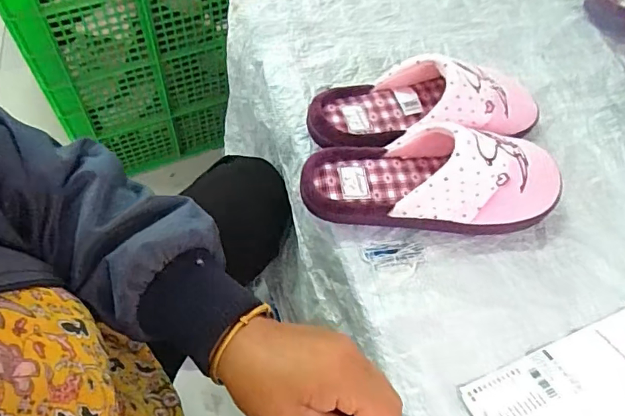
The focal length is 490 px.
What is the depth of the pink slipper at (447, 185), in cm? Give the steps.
Edge pixels: (303, 165), (563, 186)
Actual span across the line of sight ~ 23.9 cm
Span in the image = sqrt((563 - 303)**2 + (186 - 165)**2) = 261 px
Distance = focal length * actual span / span in the image = 490 * 23.9 / 261 = 44.9 cm
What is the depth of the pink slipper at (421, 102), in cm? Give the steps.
Edge pixels: (306, 117), (535, 101)
Actual span across the line of sight ~ 23.3 cm
Span in the image = sqrt((535 - 306)**2 + (117 - 101)**2) = 230 px
Distance = focal length * actual span / span in the image = 490 * 23.3 / 230 = 49.6 cm
